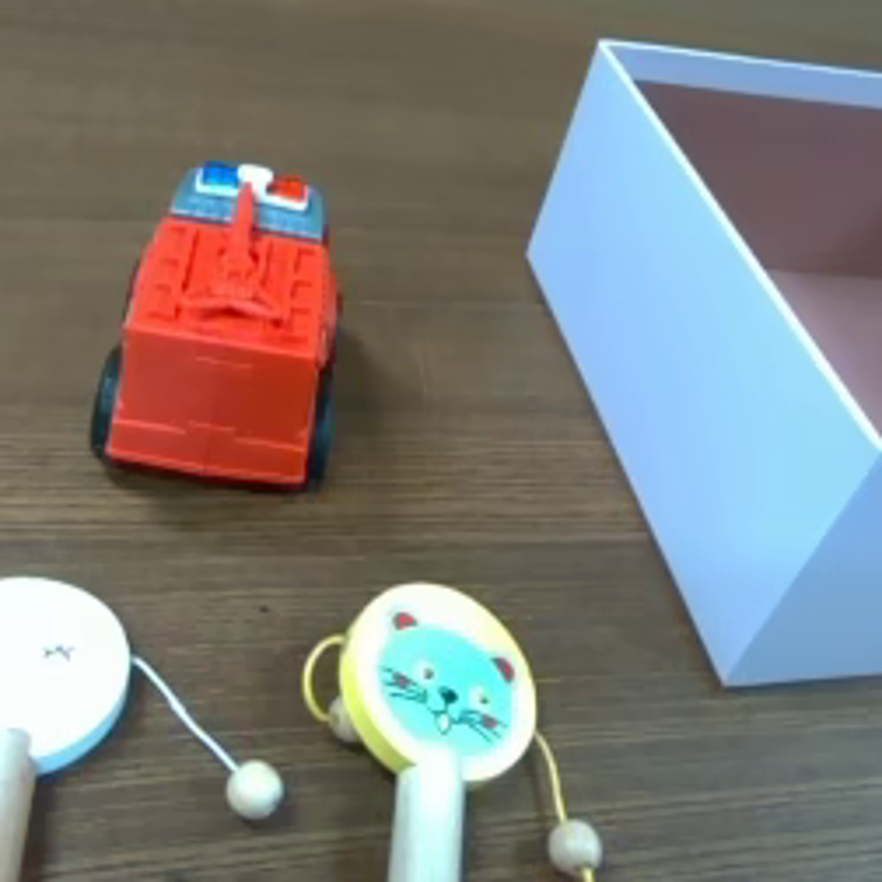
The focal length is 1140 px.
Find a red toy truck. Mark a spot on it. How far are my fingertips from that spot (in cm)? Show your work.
Where the fingertips would meet: pixel (412, 755), depth ≈ 9.5 cm
Red toy truck: pixel (215, 404), depth ≈ 28.1 cm
Ahead = object depth − fingertip depth = 28.1 − 9.5 = 18.6 cm
Right of the fingertips ≈ -5.0 cm
Down from the fingertips ≈ -2.1 cm
Distance = √(ahead² + right² + down²) = √(18.6² + (-5.0)² + (-2.1)²) = 19.4 cm
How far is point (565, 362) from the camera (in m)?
0.394
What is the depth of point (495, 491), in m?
0.341
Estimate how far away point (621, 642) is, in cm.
30.7
